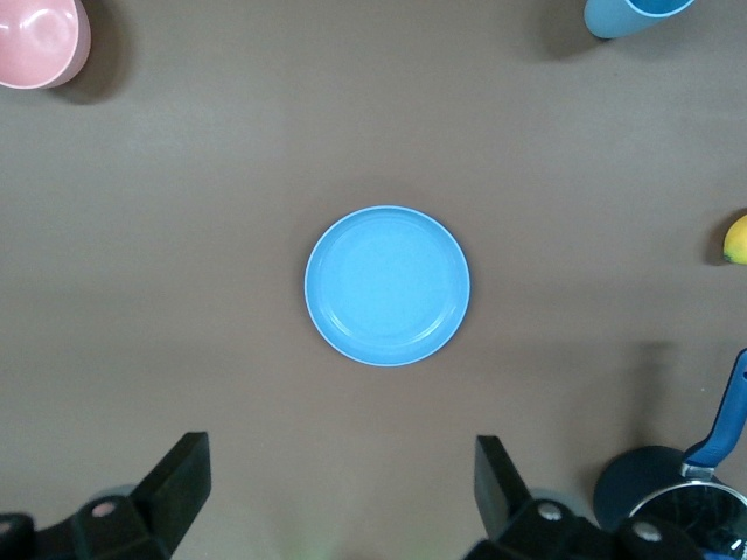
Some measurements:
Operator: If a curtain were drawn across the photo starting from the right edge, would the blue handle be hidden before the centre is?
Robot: yes
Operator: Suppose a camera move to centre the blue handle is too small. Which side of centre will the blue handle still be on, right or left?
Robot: right
